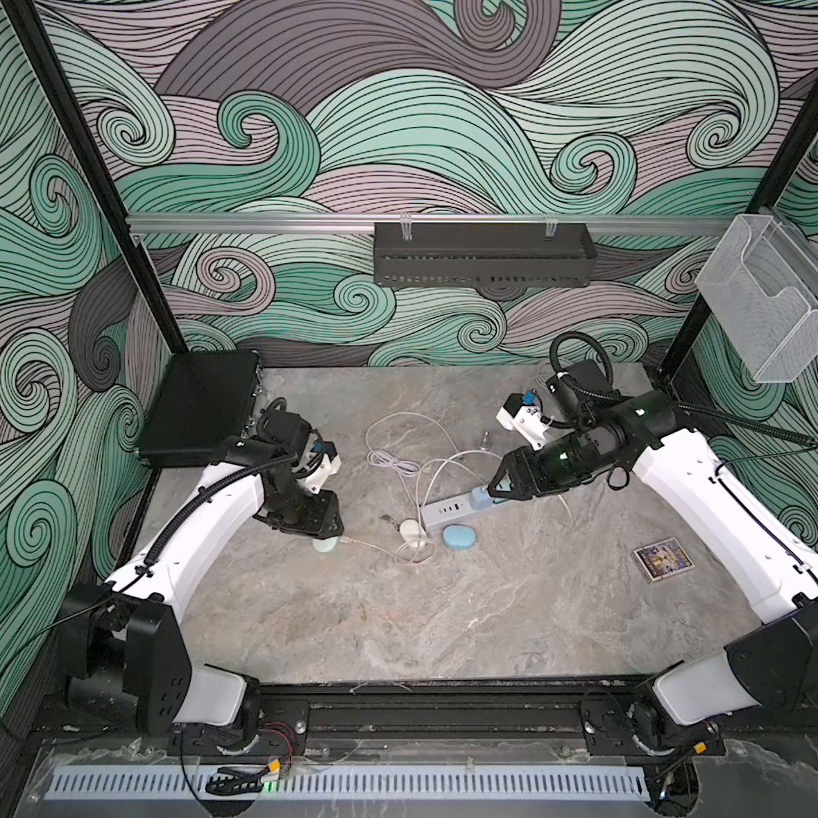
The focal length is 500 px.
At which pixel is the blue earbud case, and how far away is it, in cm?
(457, 537), 93.6 cm
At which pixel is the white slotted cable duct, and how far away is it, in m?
(627, 780), 0.712 m
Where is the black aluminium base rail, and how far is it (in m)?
(601, 720), 0.746 m
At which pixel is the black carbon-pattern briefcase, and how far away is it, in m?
(202, 406), 1.090 m
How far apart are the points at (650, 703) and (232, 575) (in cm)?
68.3
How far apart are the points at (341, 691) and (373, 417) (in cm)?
55.2
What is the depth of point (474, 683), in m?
0.815
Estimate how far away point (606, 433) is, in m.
0.537
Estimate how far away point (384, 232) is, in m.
0.954
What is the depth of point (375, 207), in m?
0.976
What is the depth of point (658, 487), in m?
0.519
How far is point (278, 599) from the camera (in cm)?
87.6
